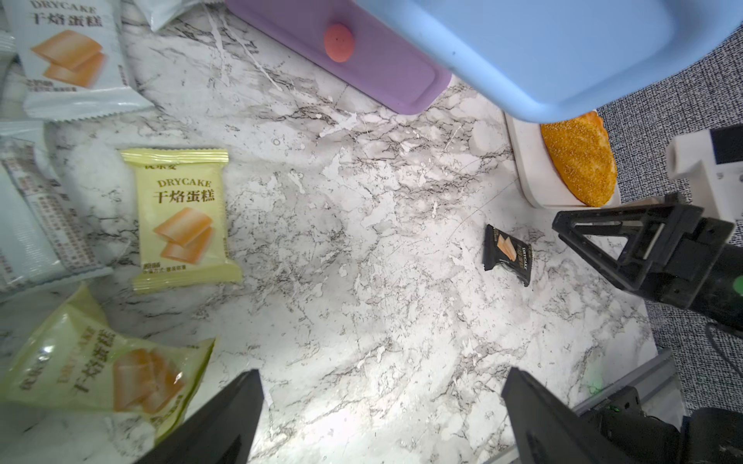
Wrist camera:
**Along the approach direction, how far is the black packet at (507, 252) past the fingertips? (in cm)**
20.1 centimetres.

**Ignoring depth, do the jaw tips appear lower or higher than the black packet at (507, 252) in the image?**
Lower.

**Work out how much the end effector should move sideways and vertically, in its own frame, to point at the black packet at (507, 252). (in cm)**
Right by 14.9 centimetres / down by 6.5 centimetres.

